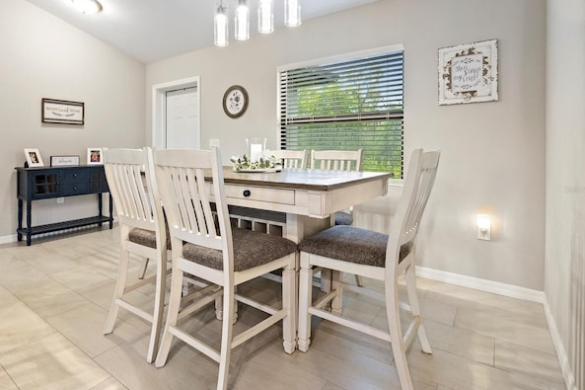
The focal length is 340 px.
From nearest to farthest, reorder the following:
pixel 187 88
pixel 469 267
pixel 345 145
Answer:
pixel 469 267, pixel 345 145, pixel 187 88

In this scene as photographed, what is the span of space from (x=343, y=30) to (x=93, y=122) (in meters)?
3.51

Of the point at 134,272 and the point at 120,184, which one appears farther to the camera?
the point at 134,272

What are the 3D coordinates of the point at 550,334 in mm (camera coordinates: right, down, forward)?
(1458, 784, 1945)

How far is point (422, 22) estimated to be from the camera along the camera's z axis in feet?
8.80

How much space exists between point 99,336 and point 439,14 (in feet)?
10.5

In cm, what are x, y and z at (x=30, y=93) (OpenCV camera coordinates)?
(-305, -118, 380)

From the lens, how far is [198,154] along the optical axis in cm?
128

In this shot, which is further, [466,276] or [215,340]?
[466,276]

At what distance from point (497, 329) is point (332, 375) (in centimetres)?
111

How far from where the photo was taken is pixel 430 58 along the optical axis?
8.76 ft

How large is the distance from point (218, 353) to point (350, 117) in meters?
2.37

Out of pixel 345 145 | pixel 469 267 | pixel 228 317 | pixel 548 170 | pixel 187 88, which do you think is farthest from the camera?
pixel 187 88

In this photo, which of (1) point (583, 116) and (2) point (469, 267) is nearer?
(1) point (583, 116)

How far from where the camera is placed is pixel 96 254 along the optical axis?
335 centimetres

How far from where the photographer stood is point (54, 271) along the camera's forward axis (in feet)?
9.43

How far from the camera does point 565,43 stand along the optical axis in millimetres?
1696

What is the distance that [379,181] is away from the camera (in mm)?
1981

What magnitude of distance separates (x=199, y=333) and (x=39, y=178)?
309 cm

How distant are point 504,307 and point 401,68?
6.45 feet

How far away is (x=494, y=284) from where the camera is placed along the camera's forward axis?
253 centimetres

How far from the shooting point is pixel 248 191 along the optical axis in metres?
1.66

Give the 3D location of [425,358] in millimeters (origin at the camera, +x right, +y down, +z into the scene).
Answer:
(662, 815, 1702)
